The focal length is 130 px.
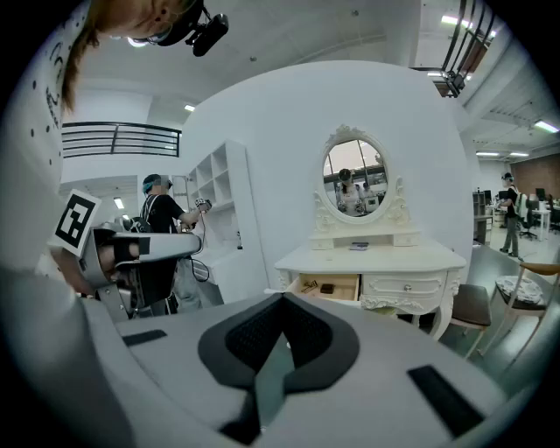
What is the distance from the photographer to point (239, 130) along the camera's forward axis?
1.319 metres

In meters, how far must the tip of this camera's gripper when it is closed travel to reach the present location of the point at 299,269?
0.609

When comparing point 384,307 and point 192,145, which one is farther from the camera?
point 192,145

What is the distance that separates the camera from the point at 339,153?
852 millimetres

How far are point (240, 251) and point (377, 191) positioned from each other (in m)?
1.265

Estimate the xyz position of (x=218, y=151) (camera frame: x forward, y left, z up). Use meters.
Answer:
(1.253, 0.696, 0.816)

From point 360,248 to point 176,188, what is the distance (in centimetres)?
217.6

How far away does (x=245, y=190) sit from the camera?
1.291 meters

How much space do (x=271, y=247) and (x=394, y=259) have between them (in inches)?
41.63

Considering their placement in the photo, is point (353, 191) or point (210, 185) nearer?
point (353, 191)

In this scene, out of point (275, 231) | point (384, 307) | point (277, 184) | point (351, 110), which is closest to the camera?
point (384, 307)

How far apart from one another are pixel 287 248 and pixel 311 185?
0.609 metres

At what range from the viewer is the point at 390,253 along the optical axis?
1.919 feet

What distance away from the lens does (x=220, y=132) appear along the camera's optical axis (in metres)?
1.499

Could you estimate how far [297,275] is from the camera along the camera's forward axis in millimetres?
745

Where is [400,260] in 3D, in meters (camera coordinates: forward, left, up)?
(0.489, -0.556, -0.160)

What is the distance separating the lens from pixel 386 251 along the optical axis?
0.621 m

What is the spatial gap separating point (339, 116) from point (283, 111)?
0.531m

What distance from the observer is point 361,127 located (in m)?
0.717

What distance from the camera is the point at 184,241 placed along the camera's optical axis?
0.468 ft

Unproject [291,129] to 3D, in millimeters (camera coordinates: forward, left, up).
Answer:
(997, -86, 847)

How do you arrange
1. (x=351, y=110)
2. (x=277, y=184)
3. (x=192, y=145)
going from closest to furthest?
1. (x=351, y=110)
2. (x=277, y=184)
3. (x=192, y=145)

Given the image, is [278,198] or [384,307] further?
[278,198]

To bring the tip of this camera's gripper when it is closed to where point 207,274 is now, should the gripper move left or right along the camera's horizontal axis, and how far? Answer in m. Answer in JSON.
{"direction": "left", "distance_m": 0.616}

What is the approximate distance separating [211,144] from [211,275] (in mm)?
1812

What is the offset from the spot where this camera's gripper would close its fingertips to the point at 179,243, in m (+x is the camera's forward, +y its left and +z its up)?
(0.030, 0.117, 0.032)

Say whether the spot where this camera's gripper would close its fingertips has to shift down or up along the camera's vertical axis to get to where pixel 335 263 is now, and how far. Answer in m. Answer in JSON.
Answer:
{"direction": "down", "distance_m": 0.141}
